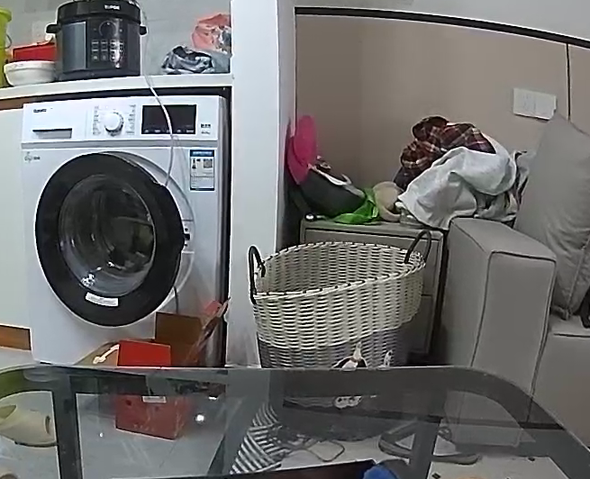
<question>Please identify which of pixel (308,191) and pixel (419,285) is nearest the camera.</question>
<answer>Pixel (419,285)</answer>
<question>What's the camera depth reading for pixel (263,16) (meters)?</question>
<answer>1.40 m</answer>
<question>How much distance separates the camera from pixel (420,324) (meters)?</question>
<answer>1.63 m</answer>
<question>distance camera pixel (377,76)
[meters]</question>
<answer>1.93 m</answer>
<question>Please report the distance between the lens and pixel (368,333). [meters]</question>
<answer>1.28 m</answer>
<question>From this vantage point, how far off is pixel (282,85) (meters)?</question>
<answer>1.51 m</answer>
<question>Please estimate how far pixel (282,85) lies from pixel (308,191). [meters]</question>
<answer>0.33 m</answer>
